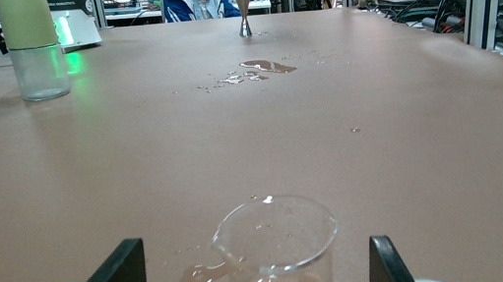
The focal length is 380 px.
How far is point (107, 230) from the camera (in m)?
0.26
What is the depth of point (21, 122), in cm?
50.6
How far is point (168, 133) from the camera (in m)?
0.43
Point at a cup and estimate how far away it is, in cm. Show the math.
Location: (276, 239)
Edges: (228, 266), (331, 266)
Apparent span = 331 − 228 = 103 px
Real span ≈ 5.9 cm
Depth = focal length × real span / apparent span = 380 × 5.9 / 103 = 21.8 cm
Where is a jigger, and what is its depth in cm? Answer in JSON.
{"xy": [243, 0], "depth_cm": 115.7}
